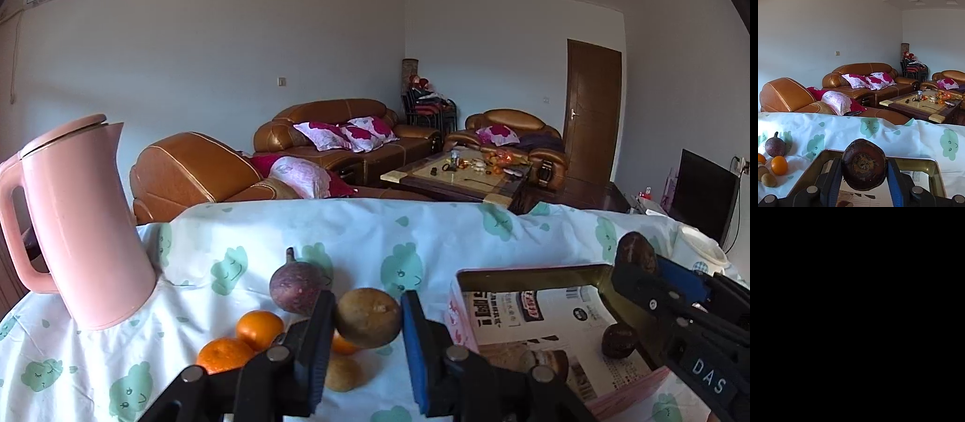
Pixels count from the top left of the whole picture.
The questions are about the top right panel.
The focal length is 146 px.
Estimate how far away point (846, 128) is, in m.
0.310
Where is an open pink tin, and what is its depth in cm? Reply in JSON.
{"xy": [933, 172], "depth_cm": 21.7}
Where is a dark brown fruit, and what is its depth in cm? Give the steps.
Location: (863, 166)
Edge pixels: (862, 191), (866, 139)
Size in pixels = sqrt((866 - 862)^2 + (191 - 139)^2) = 52 px
True size ≈ 4.3 cm
Depth = focal length * true size / size in pixels = 146 * 4.3 / 52 = 12.1 cm
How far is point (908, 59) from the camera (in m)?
3.756
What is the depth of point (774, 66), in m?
1.899
